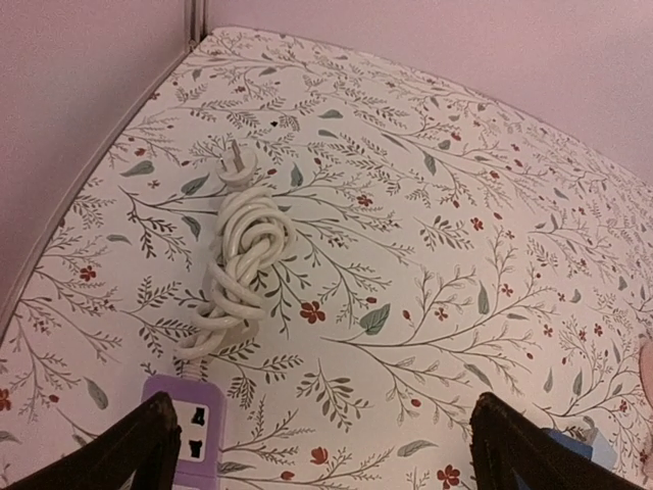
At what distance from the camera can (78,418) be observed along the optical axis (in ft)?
0.566

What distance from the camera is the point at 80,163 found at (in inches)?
12.16

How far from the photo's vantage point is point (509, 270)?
0.323m

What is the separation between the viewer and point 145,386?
0.173m

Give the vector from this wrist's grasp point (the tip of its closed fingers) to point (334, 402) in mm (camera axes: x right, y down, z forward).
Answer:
(7, 59, 129)

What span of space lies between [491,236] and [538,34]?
0.385m

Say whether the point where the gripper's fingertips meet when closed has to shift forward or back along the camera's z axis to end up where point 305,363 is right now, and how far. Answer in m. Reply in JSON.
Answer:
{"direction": "forward", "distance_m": 0.141}

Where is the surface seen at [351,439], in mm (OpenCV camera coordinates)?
(19, 135, 209)

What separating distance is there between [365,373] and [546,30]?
1.904 ft

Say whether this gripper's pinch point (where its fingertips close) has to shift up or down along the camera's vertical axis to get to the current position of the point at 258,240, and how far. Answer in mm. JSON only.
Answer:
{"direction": "up", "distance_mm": 52}

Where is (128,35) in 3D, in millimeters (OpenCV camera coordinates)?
(-237, -248, 327)

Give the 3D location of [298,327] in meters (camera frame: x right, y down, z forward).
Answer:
(-0.018, 0.063, 0.248)

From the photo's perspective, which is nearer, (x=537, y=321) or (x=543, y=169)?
(x=537, y=321)

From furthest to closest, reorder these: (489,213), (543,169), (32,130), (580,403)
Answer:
(543,169) > (489,213) > (580,403) > (32,130)

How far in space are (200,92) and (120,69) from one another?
109 mm

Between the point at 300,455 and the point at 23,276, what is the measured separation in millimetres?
262

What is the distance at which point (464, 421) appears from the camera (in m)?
0.228

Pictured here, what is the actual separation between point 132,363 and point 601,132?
0.834 metres

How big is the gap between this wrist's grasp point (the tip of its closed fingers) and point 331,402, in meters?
0.141

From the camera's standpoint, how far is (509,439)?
2.75 inches

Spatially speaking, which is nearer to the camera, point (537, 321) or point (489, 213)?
point (537, 321)

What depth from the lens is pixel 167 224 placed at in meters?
0.271

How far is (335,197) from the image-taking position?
0.325m

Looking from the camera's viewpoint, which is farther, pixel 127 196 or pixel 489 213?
pixel 489 213

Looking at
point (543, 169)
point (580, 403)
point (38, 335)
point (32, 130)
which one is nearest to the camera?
point (38, 335)

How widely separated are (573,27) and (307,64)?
0.451 meters

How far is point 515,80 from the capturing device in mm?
507
